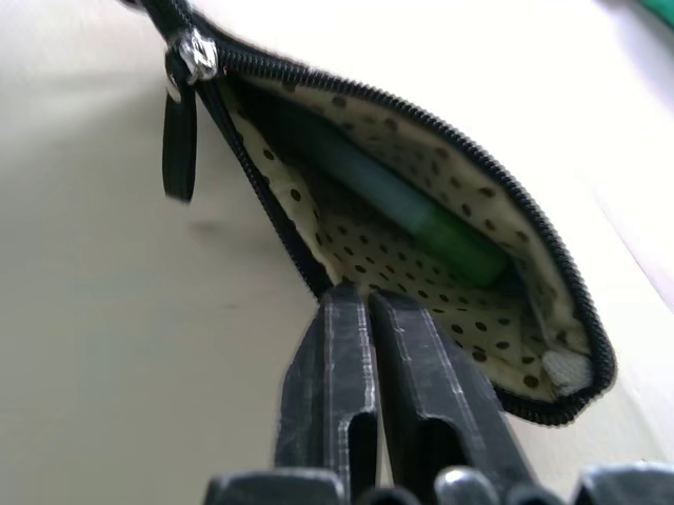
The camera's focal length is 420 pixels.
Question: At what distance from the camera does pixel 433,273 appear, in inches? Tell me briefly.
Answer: Looking through the camera, pixel 433,273 is about 5.4 in away.

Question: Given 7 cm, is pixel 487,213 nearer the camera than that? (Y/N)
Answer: N

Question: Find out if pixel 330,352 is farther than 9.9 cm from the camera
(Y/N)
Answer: N

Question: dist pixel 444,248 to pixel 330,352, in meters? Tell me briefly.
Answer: The estimated distance from pixel 330,352 to pixel 444,248 is 0.077 m.

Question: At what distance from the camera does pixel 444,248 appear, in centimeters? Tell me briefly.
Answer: From the viewpoint of this photo, pixel 444,248 is 13.2 cm away.

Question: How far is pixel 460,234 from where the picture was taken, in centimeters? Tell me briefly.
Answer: The camera sees pixel 460,234 at a depth of 13.4 cm.

